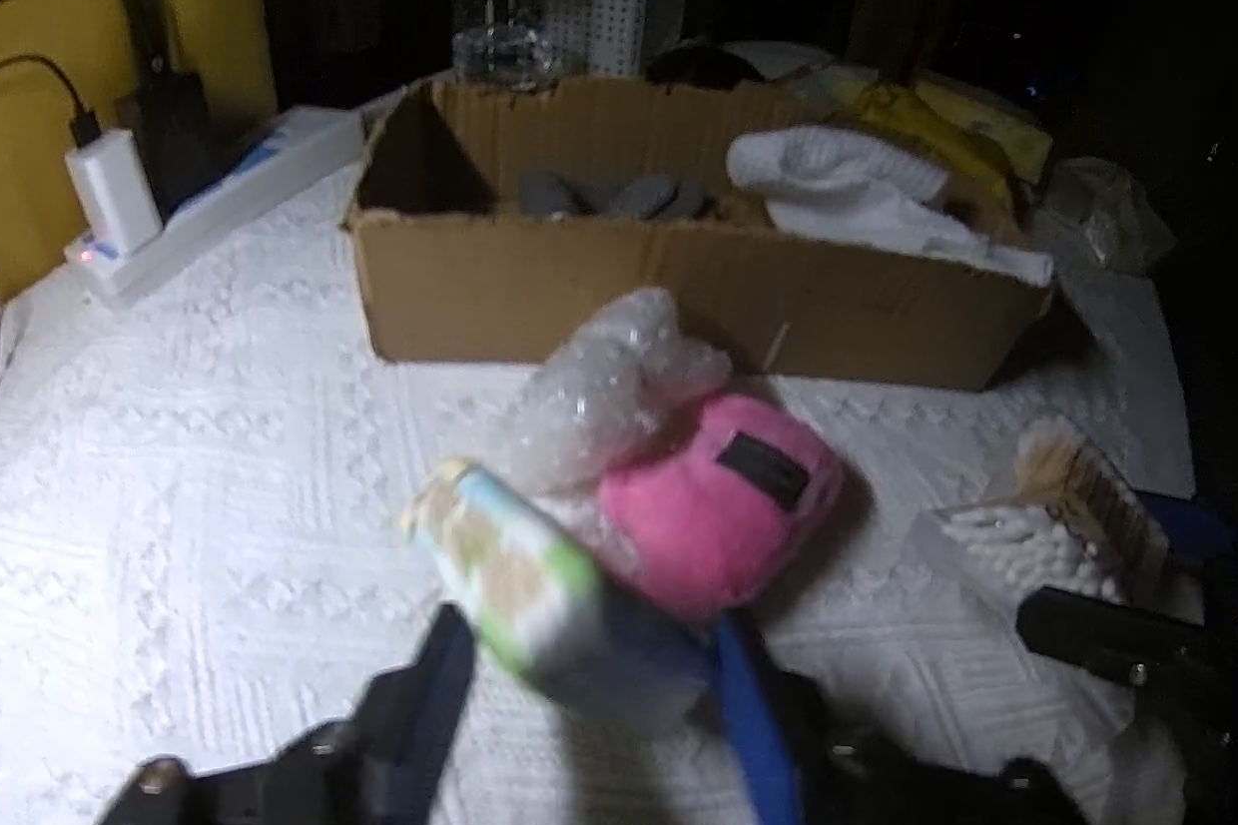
Operator: Farther one, the pink plush toy located at (712, 515) or the shallow cardboard box located at (462, 277)?
Robot: shallow cardboard box
Operator: For a 20 mm opening, is the pink plush toy located at (712, 515) narrow enough?
Robot: Nope
